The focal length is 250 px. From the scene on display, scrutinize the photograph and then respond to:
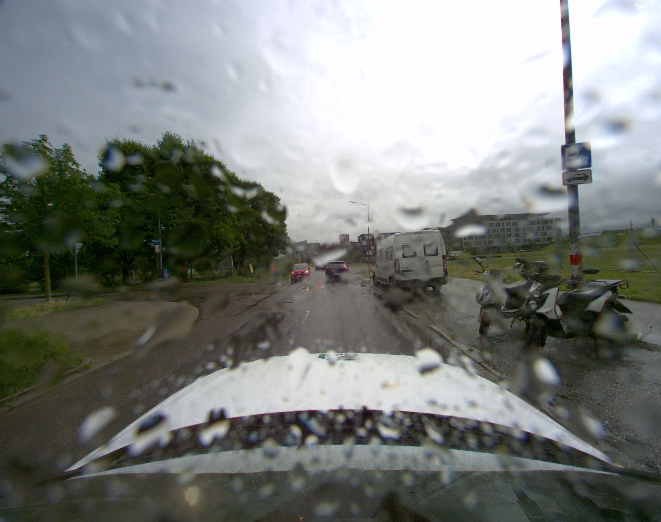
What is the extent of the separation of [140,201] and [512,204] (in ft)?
81.9

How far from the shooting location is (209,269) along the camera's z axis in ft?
142

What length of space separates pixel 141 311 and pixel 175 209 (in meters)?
18.6

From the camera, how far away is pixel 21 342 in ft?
11.9

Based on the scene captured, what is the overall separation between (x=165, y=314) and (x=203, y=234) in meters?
19.9

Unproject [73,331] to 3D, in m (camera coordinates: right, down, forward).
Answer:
(-4.45, 1.21, 4.21)

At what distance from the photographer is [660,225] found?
384 inches

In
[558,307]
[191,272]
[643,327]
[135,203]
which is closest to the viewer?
[558,307]

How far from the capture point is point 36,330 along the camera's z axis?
4044 mm

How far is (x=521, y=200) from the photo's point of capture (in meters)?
4.51

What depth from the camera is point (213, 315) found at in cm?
794

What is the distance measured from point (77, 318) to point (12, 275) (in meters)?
33.4

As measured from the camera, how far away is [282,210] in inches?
1405

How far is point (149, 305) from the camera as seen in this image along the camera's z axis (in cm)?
1084

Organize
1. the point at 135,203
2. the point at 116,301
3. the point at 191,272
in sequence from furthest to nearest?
the point at 191,272
the point at 135,203
the point at 116,301

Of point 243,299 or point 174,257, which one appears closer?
point 243,299

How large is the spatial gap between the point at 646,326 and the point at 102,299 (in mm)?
19215

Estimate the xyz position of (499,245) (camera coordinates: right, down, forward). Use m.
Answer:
(13.11, -1.09, 19.67)

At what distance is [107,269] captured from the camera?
30.2 m

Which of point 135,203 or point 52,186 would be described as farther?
point 135,203

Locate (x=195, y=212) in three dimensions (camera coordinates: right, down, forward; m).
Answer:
(-14.43, -4.74, 25.53)

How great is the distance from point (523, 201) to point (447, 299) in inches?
165

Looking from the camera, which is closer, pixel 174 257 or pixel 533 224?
pixel 533 224
